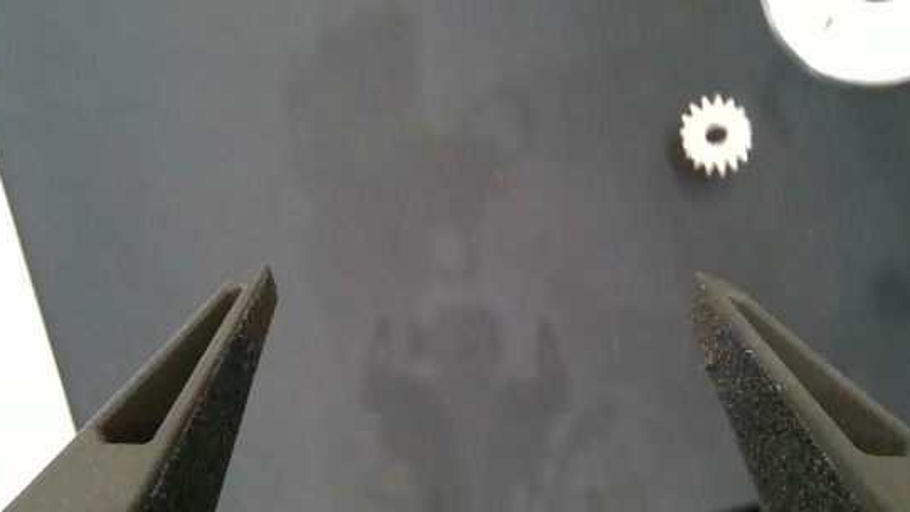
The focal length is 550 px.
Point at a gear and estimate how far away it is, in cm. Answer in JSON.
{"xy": [717, 133], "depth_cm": 33.3}
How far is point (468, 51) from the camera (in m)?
0.353
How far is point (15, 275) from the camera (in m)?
0.362
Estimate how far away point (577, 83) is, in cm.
35.2
